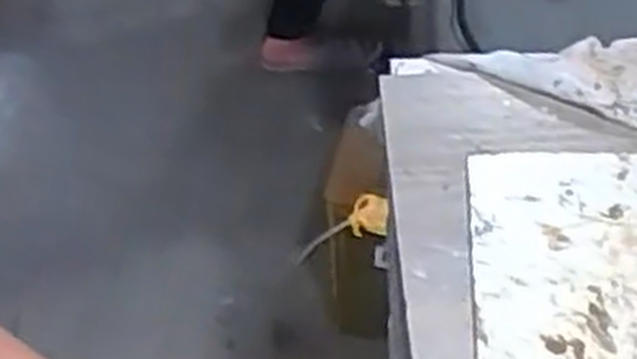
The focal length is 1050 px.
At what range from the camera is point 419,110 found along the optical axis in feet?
2.56

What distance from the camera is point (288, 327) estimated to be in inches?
75.44

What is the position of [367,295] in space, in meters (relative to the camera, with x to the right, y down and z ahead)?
(0.086, 0.199, 1.822)

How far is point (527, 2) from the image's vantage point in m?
1.86

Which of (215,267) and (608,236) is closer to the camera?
(608,236)

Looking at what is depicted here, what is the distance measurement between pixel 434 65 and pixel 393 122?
0.243 ft

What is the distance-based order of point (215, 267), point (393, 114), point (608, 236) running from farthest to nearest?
1. point (215, 267)
2. point (393, 114)
3. point (608, 236)

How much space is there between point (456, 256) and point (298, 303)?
1.28 meters

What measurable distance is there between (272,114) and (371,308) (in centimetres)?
74.5

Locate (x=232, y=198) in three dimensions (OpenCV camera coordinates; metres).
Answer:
(-0.183, 0.040, 2.321)

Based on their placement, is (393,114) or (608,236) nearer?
(608,236)

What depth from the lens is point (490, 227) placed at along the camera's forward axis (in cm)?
66.4

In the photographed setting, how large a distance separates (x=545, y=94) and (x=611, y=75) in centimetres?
6.4

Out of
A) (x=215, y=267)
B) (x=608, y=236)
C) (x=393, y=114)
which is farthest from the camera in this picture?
(x=215, y=267)

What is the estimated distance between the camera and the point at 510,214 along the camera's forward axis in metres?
0.67

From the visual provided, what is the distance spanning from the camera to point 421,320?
610mm

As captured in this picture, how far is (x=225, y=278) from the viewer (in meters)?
2.06

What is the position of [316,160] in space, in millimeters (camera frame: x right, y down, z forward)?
(-3, -40, 2299)

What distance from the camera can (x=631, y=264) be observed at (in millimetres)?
629

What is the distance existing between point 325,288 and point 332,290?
14 millimetres

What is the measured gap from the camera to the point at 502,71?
796 millimetres

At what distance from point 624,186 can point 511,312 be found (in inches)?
5.54
